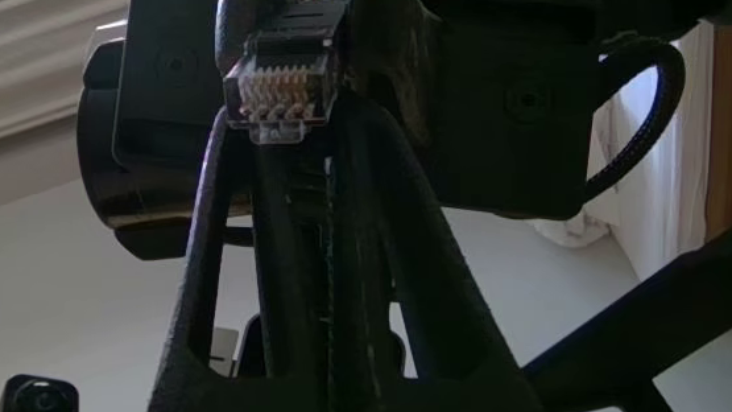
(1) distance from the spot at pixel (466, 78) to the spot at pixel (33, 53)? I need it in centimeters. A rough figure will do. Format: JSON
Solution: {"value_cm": 256}
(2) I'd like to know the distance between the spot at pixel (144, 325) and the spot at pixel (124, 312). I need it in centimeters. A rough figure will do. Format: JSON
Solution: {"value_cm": 8}
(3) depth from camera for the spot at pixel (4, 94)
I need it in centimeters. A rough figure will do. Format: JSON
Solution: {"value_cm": 255}
